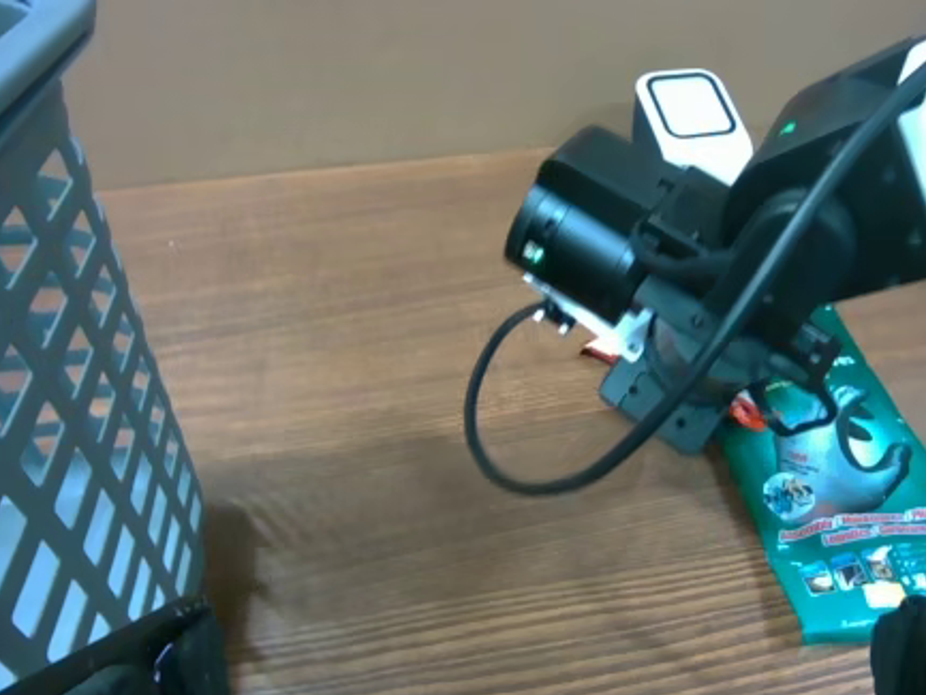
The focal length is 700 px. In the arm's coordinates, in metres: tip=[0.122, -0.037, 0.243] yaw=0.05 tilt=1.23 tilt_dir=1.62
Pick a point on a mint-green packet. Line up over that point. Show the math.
Mint-green packet: at (873, 533)
Going straight down, the gripper lands: below the image
Offset right in the image ~ 0.181 m
Offset up in the image ~ 0.173 m
Image right, in the arm's axes = (cos(yaw), sin(yaw)) = (cos(0.05), sin(0.05)) = (0.999, 0.050)
Image up, in the arm's axes = (-sin(yaw), cos(yaw)) = (-0.050, 0.999)
Move = offset right * image right + offset up * image up = 0.181 * (0.999, 0.050) + 0.173 * (-0.050, 0.999) = (0.172, 0.182) m
Target = tip + move = (0.122, -0.037) + (0.172, 0.182) = (0.294, 0.145) m
Distance to move = sqrt(0.172**2 + 0.182**2) = 0.250 m
Lined up already (within 0.02 m)? 0.250 >= 0.02, so no
